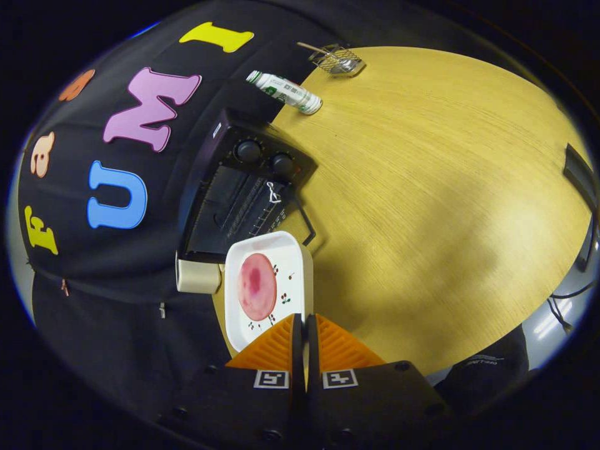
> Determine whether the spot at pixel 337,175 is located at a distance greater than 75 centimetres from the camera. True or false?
false
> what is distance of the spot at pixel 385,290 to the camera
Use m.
0.232 metres
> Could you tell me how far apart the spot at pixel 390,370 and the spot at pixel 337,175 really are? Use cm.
32.9 centimetres
